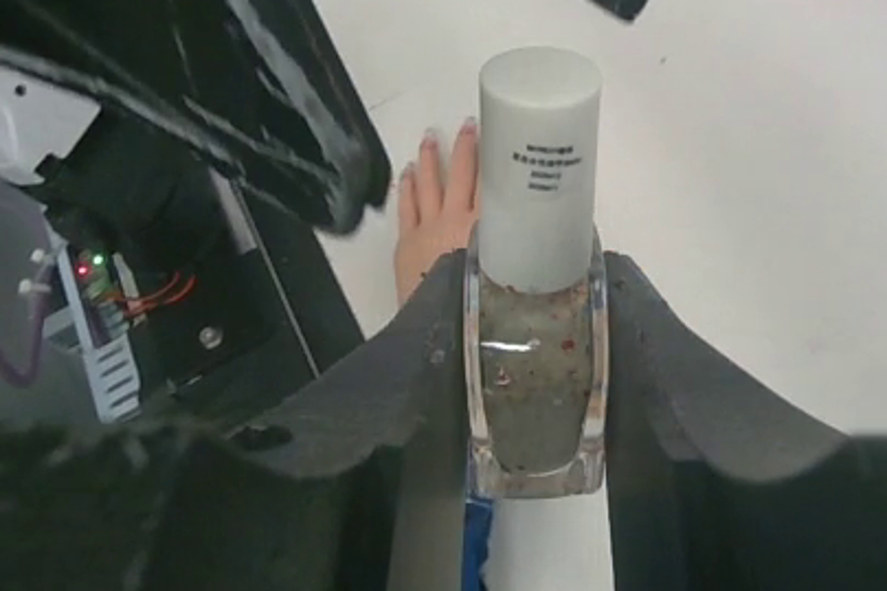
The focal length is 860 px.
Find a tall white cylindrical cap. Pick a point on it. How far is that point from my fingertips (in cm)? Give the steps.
Where the fingertips would meet: pixel (539, 272), depth: about 14.9 cm
Tall white cylindrical cap: pixel (541, 93), depth: about 10.4 cm
Forward = object depth - fingertip depth = 10.4 - 14.9 = -4.5 cm
Right of the fingertips: about 0.1 cm
Down from the fingertips: about -2.7 cm
Distance = sqrt(forward^2 + right^2 + down^2) = sqrt((-4.5)^2 + 0.1^2 + (-2.7)^2) = 5.2 cm
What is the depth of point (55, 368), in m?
0.548
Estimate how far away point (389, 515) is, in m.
0.068
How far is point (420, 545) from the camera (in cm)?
8.3
